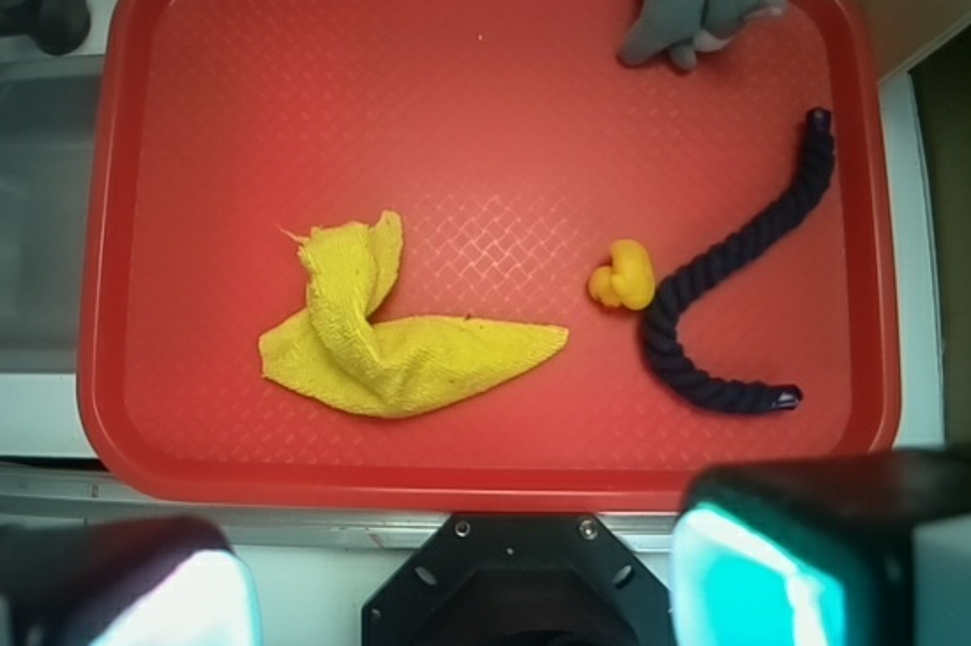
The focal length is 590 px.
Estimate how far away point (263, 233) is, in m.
0.292
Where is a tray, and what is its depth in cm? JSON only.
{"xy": [498, 127], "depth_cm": 29.8}
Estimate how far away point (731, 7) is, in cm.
26.8
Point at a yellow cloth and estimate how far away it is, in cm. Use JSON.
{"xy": [383, 339], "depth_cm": 25.8}
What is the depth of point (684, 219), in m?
0.294
